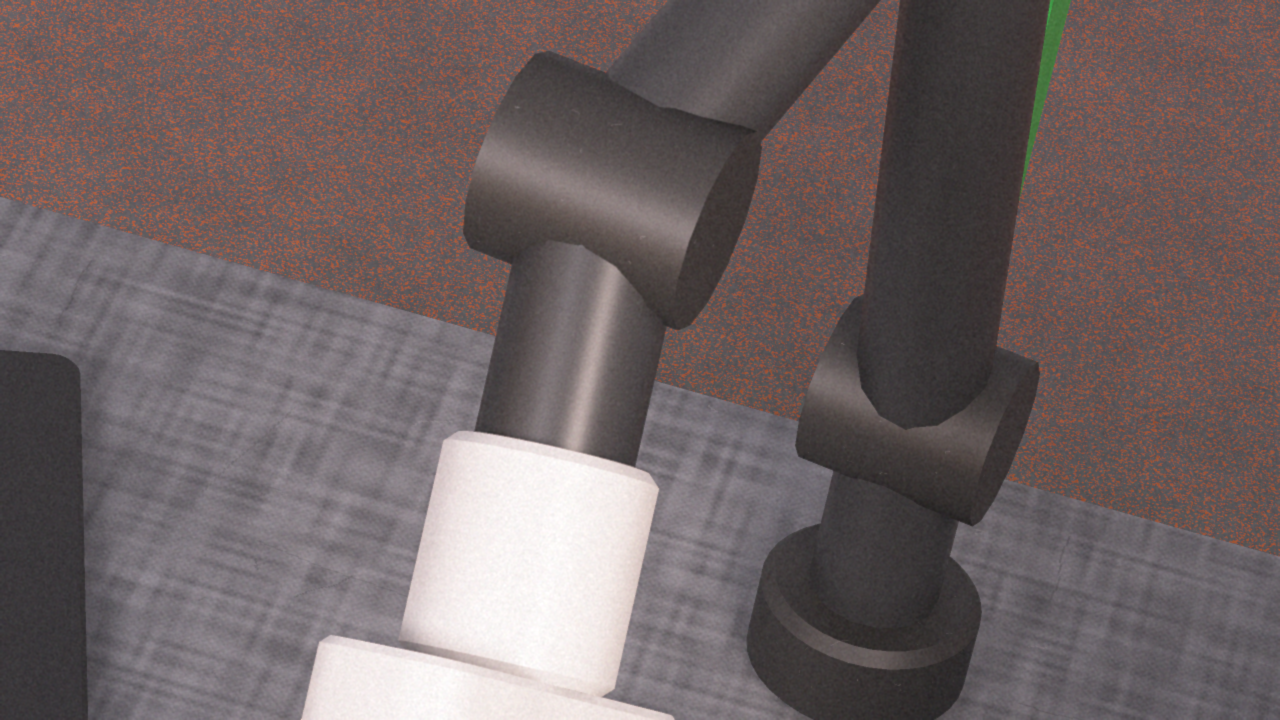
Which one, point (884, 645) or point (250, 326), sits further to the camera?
point (250, 326)

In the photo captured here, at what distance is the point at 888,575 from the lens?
1782 millimetres

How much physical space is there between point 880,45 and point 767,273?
0.282 metres

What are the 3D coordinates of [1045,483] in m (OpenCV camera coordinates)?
(0.247, 0.075, 3.431)

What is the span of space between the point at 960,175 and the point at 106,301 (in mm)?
394

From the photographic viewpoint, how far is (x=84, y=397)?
1.876m

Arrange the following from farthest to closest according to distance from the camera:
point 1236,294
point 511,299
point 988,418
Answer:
point 1236,294 → point 988,418 → point 511,299

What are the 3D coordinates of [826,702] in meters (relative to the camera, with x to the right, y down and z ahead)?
(0.059, 0.109, 1.798)

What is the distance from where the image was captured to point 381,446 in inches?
74.08

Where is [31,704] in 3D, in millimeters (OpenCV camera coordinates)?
(-187, 106, 1736)

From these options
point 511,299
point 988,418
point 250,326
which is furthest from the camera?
point 250,326

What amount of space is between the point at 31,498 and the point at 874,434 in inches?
10.92

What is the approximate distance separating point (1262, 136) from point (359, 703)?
2.418 meters

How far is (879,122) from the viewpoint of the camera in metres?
3.703

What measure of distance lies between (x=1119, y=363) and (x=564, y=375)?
2129 millimetres

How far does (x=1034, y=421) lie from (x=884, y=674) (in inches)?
66.90

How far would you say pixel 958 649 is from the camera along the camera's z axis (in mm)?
1799

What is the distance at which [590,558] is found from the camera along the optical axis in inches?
56.22

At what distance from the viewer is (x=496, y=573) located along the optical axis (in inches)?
56.06

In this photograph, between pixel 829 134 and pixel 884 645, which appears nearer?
pixel 884 645

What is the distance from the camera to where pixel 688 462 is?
6.240 feet

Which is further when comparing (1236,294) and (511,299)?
(1236,294)

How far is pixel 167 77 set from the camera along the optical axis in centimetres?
361.0
